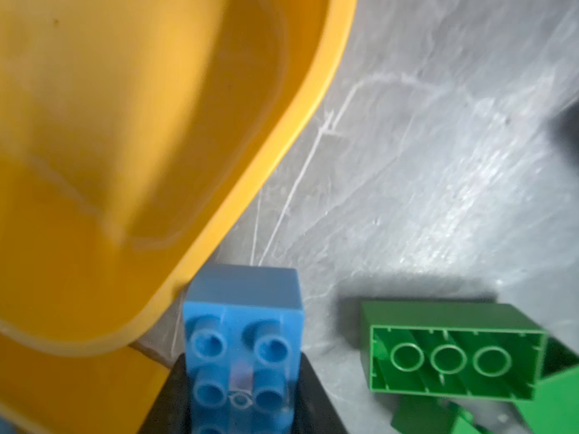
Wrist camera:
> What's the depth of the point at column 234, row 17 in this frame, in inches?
4.5 inches
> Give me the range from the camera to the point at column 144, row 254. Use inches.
5.1 inches
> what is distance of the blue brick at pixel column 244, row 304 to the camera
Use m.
0.070 meters
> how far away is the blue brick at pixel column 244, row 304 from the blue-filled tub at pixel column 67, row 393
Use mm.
105 millimeters
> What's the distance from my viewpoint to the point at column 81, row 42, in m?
0.118 meters
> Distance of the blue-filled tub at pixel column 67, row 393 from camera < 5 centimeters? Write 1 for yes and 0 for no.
0
